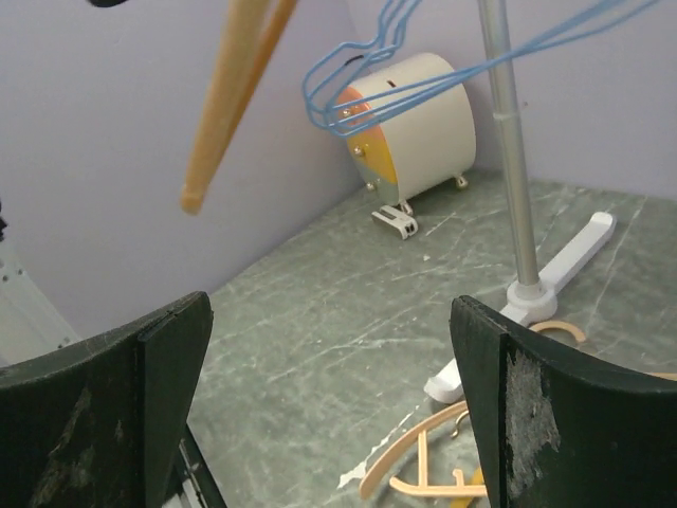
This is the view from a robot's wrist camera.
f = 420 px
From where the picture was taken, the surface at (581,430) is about 6.6 centimetres away.
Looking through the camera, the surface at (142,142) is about 71.7 centimetres away.
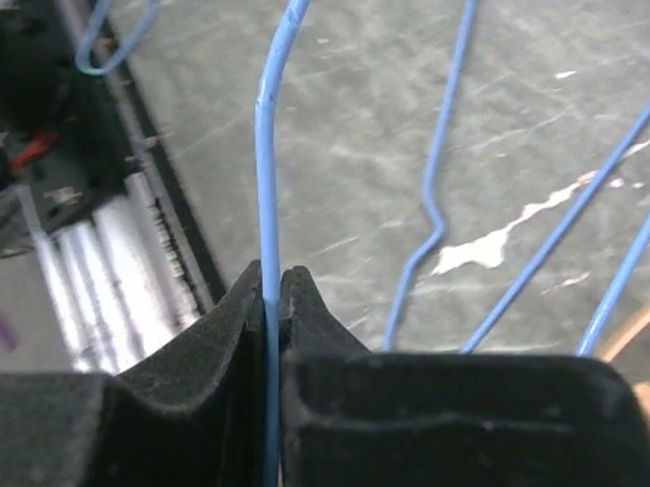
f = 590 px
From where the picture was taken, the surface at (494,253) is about 28.1 centimetres away.
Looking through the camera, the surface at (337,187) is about 31.6 centimetres away.
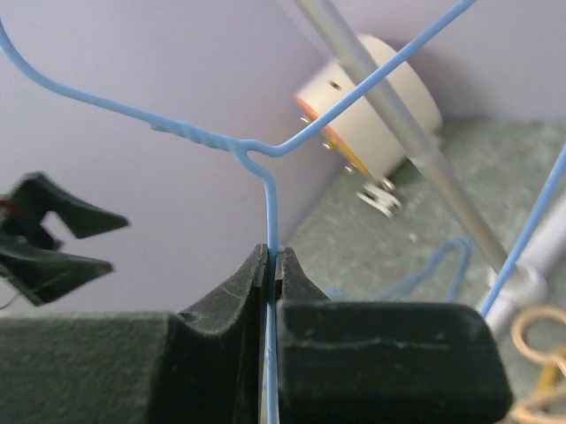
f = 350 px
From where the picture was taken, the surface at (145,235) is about 75.7 centimetres away.
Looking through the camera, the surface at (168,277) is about 80.0 centimetres away.
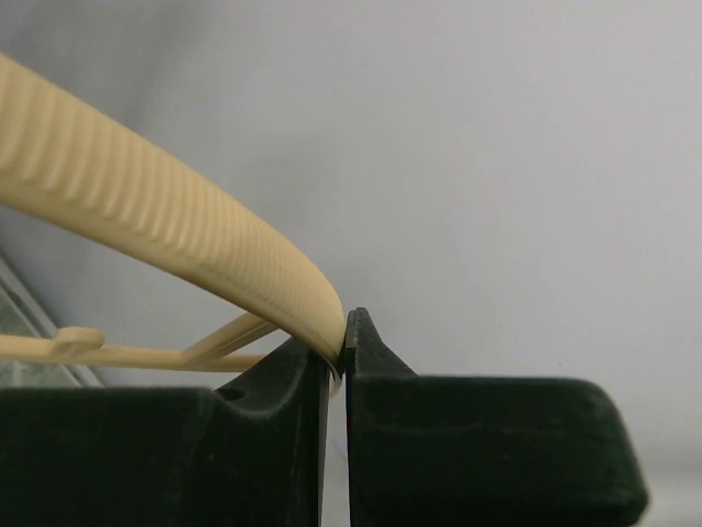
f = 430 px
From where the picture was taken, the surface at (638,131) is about 27.6 centimetres away.
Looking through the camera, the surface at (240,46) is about 33.2 centimetres away.
